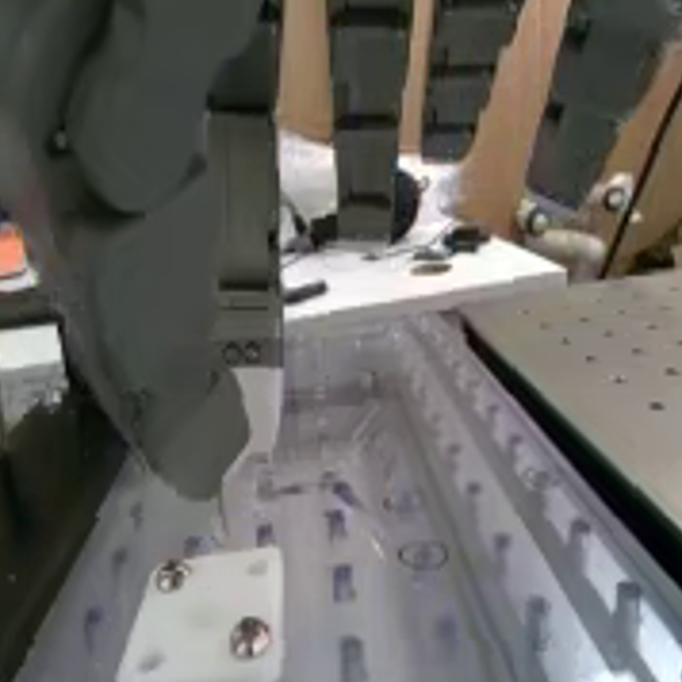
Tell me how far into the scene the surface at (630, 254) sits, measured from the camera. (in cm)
273.9 cm
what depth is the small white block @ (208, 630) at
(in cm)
13.5 cm
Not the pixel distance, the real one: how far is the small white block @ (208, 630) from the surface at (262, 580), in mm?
18 mm
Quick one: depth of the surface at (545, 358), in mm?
274 mm
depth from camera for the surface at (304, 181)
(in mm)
1013 mm
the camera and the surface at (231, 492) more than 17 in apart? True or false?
false
